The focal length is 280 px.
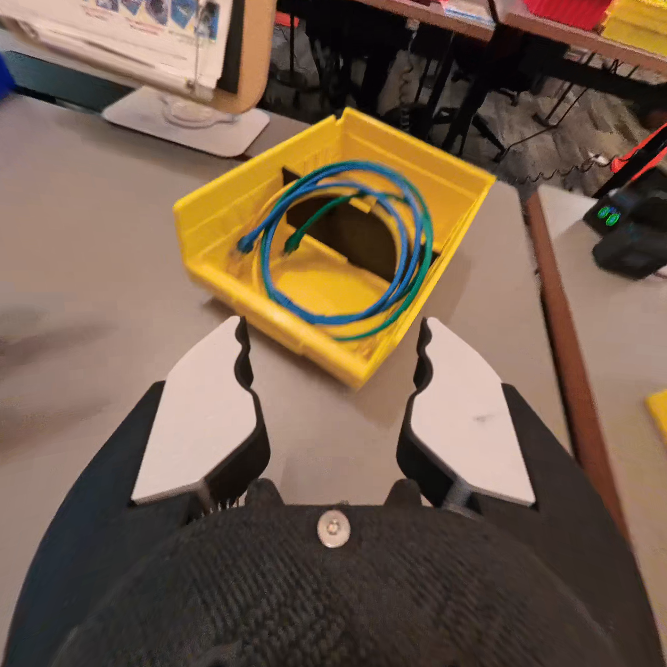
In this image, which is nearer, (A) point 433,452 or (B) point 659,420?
(A) point 433,452

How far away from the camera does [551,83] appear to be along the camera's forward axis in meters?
2.943

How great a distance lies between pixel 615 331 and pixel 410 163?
342 mm

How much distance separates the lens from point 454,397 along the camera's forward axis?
8.2cm

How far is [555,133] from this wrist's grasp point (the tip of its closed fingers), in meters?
3.656

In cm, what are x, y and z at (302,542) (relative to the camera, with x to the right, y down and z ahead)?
(-0.5, 3.6, 4.8)

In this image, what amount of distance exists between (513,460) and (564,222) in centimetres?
57.5

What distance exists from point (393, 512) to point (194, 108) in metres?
0.637

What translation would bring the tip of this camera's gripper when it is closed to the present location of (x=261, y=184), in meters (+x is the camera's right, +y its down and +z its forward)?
(-0.076, -0.149, 0.151)

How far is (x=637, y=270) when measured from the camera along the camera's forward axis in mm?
407

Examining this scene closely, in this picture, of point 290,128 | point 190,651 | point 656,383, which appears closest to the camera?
point 190,651

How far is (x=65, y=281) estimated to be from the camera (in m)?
0.289

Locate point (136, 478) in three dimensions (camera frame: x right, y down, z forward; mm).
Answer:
(-43, 32, 61)

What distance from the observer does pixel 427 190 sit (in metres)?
0.375

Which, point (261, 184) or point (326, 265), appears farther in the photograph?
point (326, 265)

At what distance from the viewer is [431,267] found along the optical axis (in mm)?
281

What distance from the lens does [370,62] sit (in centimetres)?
154.7

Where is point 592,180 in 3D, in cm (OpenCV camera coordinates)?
(203.6, -120.5, 220.3)

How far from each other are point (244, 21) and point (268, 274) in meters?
0.279

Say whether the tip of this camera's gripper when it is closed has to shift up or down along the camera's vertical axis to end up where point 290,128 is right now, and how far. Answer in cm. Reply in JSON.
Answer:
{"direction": "up", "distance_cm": 36.7}

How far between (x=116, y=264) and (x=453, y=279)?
0.411 m

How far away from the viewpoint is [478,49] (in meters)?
1.456

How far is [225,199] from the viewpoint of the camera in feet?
0.870

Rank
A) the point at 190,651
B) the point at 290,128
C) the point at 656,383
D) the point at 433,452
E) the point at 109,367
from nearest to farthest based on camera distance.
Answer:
the point at 190,651, the point at 433,452, the point at 109,367, the point at 656,383, the point at 290,128

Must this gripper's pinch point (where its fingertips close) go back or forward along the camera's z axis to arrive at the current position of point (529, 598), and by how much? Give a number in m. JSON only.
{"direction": "back", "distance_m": 0.102}

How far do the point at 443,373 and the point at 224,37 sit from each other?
1.412 ft

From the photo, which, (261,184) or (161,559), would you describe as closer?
(161,559)
